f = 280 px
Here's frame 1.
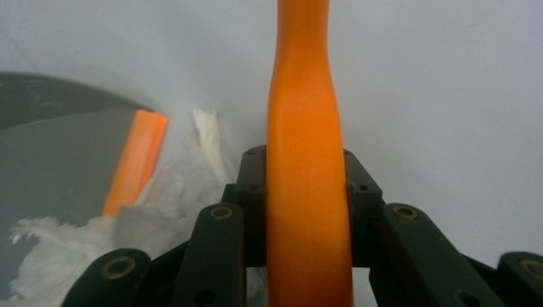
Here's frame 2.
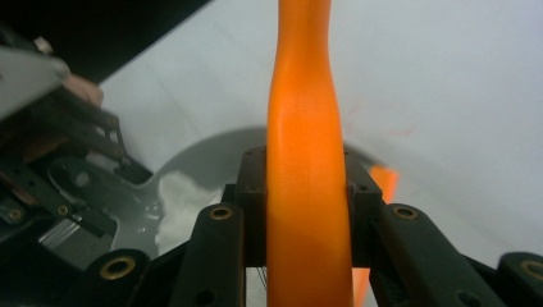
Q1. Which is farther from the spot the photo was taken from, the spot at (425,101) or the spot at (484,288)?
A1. The spot at (425,101)

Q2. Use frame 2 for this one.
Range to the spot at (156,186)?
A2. ~19.8 centimeters

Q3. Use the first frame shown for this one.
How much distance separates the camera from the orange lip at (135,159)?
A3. ~15.6 centimeters

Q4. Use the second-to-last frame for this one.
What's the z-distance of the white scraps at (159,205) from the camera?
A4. ~14.4 centimeters

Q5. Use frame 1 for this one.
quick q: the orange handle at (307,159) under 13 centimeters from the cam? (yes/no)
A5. Yes

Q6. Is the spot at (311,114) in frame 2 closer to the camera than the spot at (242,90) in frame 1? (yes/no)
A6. Yes

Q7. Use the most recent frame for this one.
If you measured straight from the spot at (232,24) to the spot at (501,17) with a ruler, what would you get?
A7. ~24.6 centimeters

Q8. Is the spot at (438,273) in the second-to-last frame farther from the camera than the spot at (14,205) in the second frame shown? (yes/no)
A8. No

